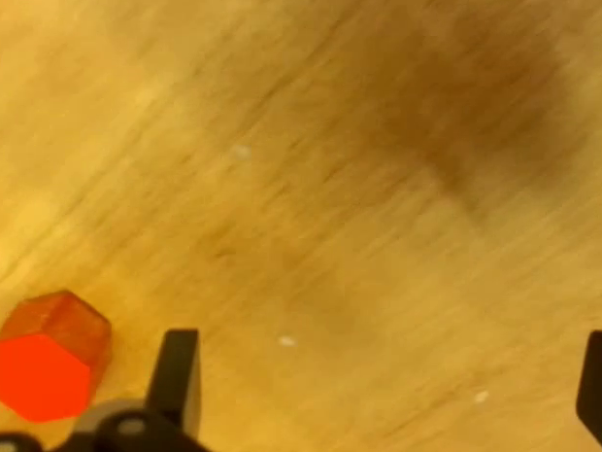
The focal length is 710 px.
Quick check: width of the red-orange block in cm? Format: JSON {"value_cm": 3.7}
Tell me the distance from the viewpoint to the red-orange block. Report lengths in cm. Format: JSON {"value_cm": 23.5}
